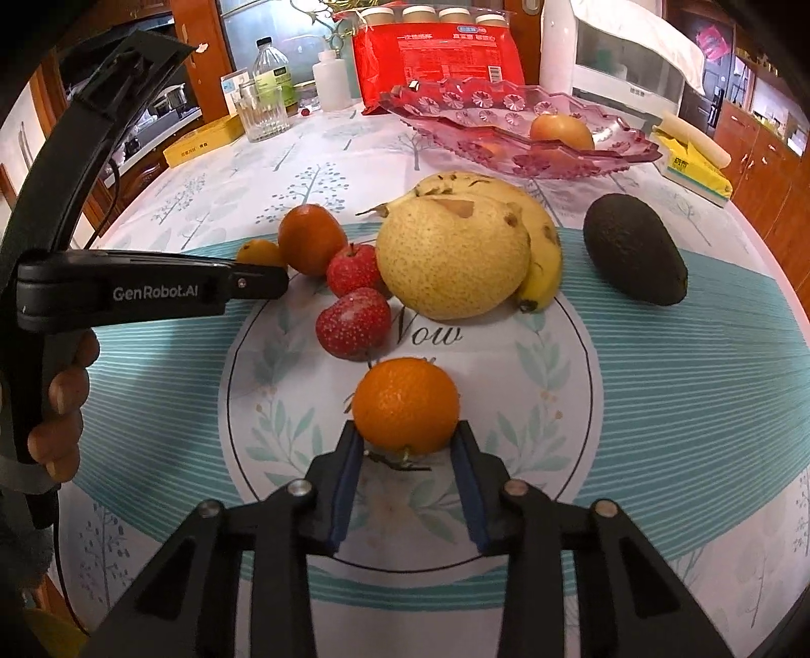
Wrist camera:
[request] Planning a pinch grasp: is the bigger orange at (x=406, y=405) narrower than the 60 millimeters finger gap?
[reply] yes
[request] camera to the banana at (x=538, y=289) distance pls
[reply] ~147 millimeters
